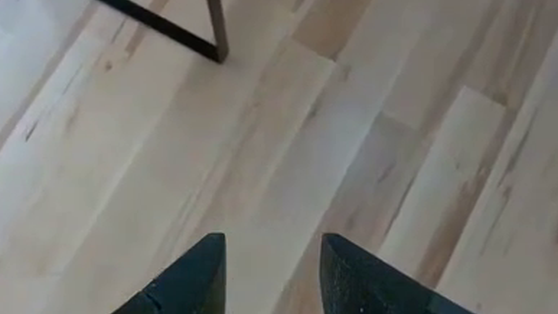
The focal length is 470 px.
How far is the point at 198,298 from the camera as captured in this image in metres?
0.07

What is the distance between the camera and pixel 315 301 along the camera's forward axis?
310 millimetres

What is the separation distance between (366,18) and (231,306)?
0.763 ft

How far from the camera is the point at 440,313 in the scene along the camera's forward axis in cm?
6.9

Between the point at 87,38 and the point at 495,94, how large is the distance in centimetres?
30.3

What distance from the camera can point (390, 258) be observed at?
321 mm

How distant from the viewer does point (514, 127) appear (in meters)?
0.35

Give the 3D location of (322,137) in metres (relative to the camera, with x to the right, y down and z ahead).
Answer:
(0.030, -0.014, 0.337)

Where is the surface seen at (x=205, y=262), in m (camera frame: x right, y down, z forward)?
(-0.014, 0.020, 0.086)

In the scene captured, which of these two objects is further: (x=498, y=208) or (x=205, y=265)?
(x=498, y=208)

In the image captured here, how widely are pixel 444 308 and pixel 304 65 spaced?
29.2 centimetres

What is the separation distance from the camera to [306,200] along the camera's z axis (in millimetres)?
325

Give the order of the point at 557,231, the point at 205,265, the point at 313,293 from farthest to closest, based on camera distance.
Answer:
the point at 557,231, the point at 313,293, the point at 205,265

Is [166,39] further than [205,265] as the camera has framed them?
Yes

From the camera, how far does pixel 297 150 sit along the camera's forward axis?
333 millimetres

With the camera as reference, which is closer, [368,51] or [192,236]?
[192,236]

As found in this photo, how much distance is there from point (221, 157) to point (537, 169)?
222mm

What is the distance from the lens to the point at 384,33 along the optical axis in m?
0.36

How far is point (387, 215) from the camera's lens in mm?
328

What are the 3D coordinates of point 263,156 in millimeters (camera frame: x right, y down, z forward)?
(-12, 0, 331)

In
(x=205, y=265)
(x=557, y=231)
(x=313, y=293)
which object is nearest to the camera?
(x=205, y=265)

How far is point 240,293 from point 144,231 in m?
0.08

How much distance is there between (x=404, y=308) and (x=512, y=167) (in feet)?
1.01
